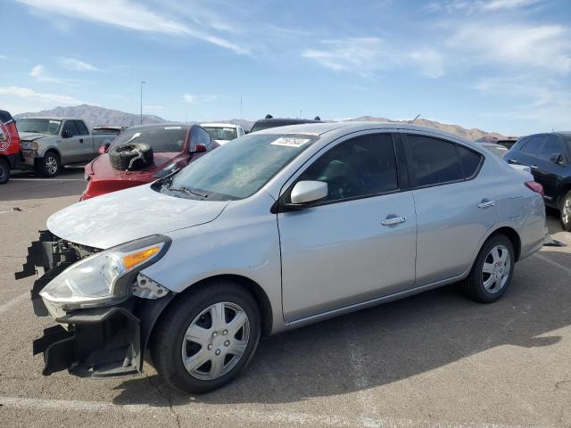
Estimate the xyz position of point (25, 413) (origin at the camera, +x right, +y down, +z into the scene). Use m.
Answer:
(-1.52, 1.17, 2.78)

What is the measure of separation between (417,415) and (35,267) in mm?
2783

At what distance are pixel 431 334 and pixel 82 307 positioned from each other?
272cm

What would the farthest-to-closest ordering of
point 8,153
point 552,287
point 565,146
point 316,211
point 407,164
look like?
1. point 8,153
2. point 565,146
3. point 552,287
4. point 407,164
5. point 316,211

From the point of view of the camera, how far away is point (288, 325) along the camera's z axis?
131 inches

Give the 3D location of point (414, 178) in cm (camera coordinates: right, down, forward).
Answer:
(108, -29, 398)

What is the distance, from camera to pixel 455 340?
12.7ft

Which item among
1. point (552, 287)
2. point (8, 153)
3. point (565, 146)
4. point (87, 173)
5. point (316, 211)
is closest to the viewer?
point (316, 211)

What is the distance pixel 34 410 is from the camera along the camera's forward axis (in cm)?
281

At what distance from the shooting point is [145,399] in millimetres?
2934

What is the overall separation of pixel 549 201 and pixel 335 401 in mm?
7283

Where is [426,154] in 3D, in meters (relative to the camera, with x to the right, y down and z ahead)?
(1.24, -0.52, 4.17)

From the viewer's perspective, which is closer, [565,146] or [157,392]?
[157,392]

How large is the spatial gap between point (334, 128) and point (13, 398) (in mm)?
2893

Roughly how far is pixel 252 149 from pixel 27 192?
9.88 meters

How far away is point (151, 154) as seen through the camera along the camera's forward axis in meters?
6.82

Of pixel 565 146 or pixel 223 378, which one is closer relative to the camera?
pixel 223 378

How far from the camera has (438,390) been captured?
310cm

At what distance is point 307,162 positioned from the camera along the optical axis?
3.43m

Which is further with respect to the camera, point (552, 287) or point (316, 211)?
point (552, 287)

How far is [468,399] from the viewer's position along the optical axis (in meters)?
3.02

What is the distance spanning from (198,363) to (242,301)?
1.49 feet

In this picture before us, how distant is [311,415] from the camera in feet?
9.23
